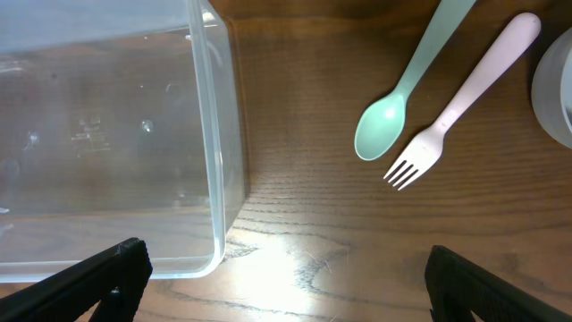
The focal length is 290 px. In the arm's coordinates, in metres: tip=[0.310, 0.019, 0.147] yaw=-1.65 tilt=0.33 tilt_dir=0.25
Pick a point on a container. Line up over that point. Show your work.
Container: pixel (134, 161)
Spot straight below the gripper: (304, 179)
Offset right in the picture ~ -0.159 m
Offset up in the picture ~ 0.014 m
Picture right, in the arm's axes = (cos(yaw), sin(yaw)) = (cos(-1.65), sin(-1.65)) = (-0.079, -0.997)
Picture up, in the arm's axes = (-sin(yaw), cos(yaw)) = (0.997, -0.079)
Move = offset right * picture right + offset up * picture up = -0.159 * (-0.079, -0.997) + 0.014 * (0.997, -0.079) = (0.027, 0.157) m
New position = tip + move = (0.310, 0.019) + (0.027, 0.157) = (0.337, 0.176) m
Distance to move = sqrt(0.027**2 + 0.157**2) = 0.159 m
Lined up already (within 0.02 m)? 0.159 >= 0.02, so no
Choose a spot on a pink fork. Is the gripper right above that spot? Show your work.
Pink fork: pixel (456, 106)
Spot straight below the gripper: (304, 179)
Offset right in the picture ~ 0.119 m
Offset up in the picture ~ 0.062 m
Picture right, in the arm's axes = (cos(yaw), sin(yaw)) = (cos(-1.65), sin(-1.65)) = (-0.079, -0.997)
Picture up, in the arm's axes = (-sin(yaw), cos(yaw)) = (0.997, -0.079)
Move = offset right * picture right + offset up * picture up = 0.119 * (-0.079, -0.997) + 0.062 * (0.997, -0.079) = (0.052, -0.124) m
New position = tip + move = (0.310, 0.019) + (0.052, -0.124) = (0.362, -0.105) m
Distance to move = sqrt(0.052**2 + (-0.124)**2) = 0.134 m
Lined up (within 0.02 m)? 0.134 >= 0.02, so no
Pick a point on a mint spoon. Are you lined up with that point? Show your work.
Mint spoon: pixel (392, 116)
Spot straight below the gripper: (304, 179)
Offset right in the picture ~ 0.069 m
Offset up in the picture ~ 0.054 m
Picture right, in the arm's axes = (cos(yaw), sin(yaw)) = (cos(-1.65), sin(-1.65)) = (-0.079, -0.997)
Picture up, in the arm's axes = (-sin(yaw), cos(yaw)) = (0.997, -0.079)
Move = offset right * picture right + offset up * picture up = 0.069 * (-0.079, -0.997) + 0.054 * (0.997, -0.079) = (0.048, -0.073) m
New position = tip + move = (0.310, 0.019) + (0.048, -0.073) = (0.358, -0.054) m
Distance to move = sqrt(0.048**2 + (-0.073)**2) = 0.087 m
Lined up (within 0.02 m)? 0.087 >= 0.02, so no
